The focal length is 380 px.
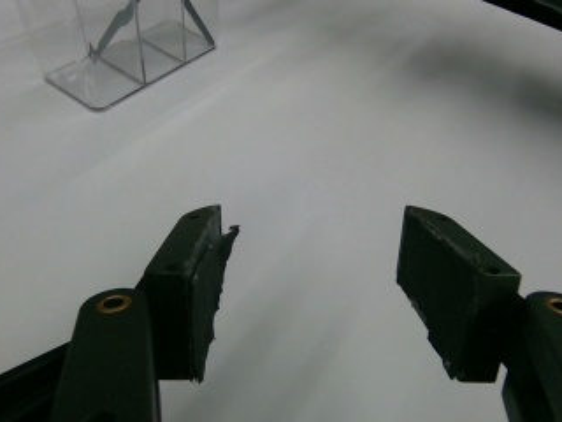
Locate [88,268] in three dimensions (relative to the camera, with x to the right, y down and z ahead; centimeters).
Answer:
(-9.7, 2.9, 19.1)

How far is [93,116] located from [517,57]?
0.417 metres

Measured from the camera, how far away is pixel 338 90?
31.6cm

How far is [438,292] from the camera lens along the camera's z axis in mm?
83

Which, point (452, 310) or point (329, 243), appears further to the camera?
point (329, 243)

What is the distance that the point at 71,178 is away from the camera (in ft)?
0.726

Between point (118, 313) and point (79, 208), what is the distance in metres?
0.167

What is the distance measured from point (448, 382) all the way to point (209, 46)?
294 millimetres

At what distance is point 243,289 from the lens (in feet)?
0.646

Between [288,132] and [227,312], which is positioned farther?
[288,132]

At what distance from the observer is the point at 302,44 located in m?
0.350

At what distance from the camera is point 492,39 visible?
41.9cm

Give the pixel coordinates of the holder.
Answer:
(118,71)

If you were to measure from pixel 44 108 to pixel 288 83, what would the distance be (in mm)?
178

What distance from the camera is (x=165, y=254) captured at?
0.261 ft

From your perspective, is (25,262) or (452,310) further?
(25,262)

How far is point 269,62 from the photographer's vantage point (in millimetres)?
325

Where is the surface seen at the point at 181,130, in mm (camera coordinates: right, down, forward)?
(-68, -54, 259)
